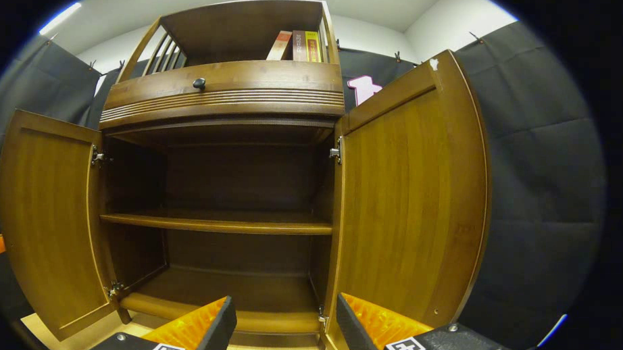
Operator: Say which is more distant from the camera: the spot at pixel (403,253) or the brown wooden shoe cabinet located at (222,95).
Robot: It would be the brown wooden shoe cabinet located at (222,95).
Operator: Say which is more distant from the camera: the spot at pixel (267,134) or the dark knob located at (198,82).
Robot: It would be the spot at pixel (267,134).
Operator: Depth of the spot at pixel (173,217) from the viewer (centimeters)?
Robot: 40.6 centimeters or so.
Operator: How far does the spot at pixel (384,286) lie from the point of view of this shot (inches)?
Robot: The spot at pixel (384,286) sits about 9.1 inches away.
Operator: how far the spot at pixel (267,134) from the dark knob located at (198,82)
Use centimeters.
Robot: Approximately 22.6 centimeters.
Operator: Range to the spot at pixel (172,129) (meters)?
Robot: 0.405 meters, roughly.
